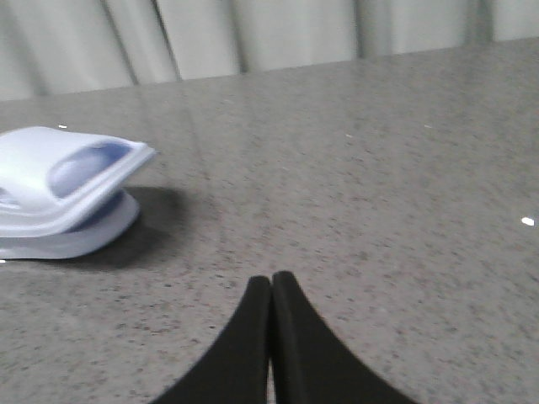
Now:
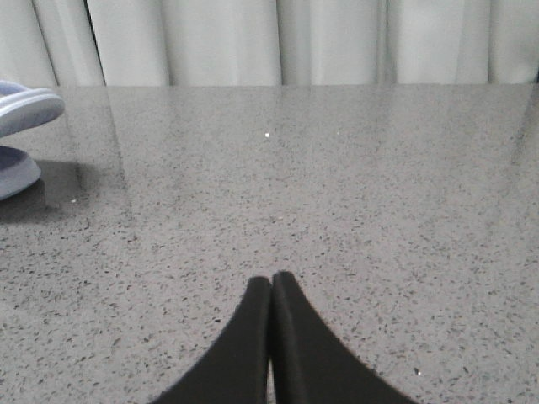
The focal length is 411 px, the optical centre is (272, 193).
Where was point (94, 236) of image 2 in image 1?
[195, 283]
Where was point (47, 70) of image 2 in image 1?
[126, 71]
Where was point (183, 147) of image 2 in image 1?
[263, 160]
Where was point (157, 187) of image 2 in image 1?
[244, 216]
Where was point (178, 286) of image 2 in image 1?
hidden
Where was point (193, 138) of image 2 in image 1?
[272, 146]
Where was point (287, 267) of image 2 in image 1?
[386, 323]
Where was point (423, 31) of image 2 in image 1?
out of view
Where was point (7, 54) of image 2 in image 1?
[88, 60]
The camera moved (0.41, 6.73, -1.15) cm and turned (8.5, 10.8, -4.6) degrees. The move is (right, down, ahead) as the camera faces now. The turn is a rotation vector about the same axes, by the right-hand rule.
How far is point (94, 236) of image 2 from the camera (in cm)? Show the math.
Same point in image 1: (195, 283)
Lens distortion: small
Without the rotation = (195, 283) rotated by (-8.5, -10.8, 4.6) degrees = (95, 347)
Shift in y = 347 − 236 = 111 px
Pixels from centre = 347 − 193 = 154 px
Depth = (focal length × move down − pixels from centre × move ahead) ÷ shift = (411 × 6.73 − 154 × (-1.15)) ÷ 111 = (2766.03 − (-177.1)) ÷ 111 = 2943.13 ÷ 111 = 26.5 cm
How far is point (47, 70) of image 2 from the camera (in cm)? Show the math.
Same point in image 1: (126, 71)
Lens distortion: small
Without the rotation = (126, 71) rotated by (-8.5, -10.8, 4.6) degrees = (47, 113)
Shift in y = 113 − 70 = 43 px
Pixels from centre = 113 − 193 = -80 px
Depth = (focal length × move down − pixels from centre × move ahead) ÷ shift = (411 × 6.73 − (-80) × (-1.15)) ÷ 43 = (2766.03 − 92) ÷ 43 = 2674.03 ÷ 43 = 62.2 cm
